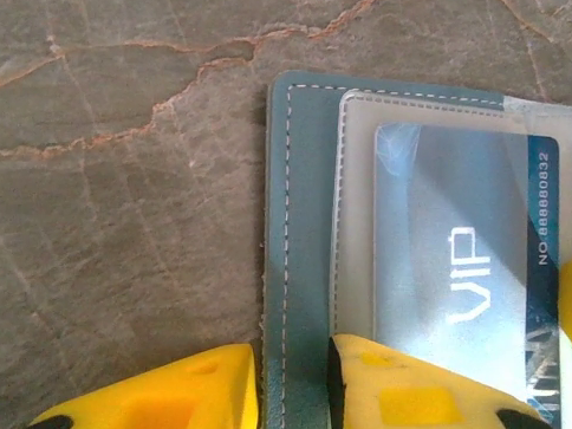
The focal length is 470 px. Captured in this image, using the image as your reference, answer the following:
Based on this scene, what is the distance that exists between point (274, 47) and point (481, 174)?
0.057 meters

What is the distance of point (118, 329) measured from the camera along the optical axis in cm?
8.6

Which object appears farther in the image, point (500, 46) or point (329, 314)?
point (500, 46)

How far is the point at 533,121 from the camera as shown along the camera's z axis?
116 millimetres

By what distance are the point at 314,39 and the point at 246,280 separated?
0.054 metres

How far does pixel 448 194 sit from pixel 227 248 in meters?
0.052

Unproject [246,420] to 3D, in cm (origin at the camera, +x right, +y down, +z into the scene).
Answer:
(-0.7, 3.6, 8.4)

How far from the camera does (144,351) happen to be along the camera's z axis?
0.286 ft

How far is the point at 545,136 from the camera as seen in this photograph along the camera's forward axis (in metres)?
0.116

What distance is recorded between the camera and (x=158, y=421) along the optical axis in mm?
74

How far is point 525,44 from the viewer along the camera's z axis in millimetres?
121

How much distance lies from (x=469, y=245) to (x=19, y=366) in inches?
3.71

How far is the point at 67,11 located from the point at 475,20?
0.095 m

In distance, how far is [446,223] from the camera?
0.106 m

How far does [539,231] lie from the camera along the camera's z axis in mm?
115

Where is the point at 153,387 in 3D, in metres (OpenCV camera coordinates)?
(-0.021, 0.027, 0.074)

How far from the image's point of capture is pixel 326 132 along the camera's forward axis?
98 mm

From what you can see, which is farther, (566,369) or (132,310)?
(566,369)

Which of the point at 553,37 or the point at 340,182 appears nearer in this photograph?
the point at 340,182

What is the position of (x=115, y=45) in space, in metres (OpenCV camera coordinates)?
(-0.032, -0.032, 0.085)
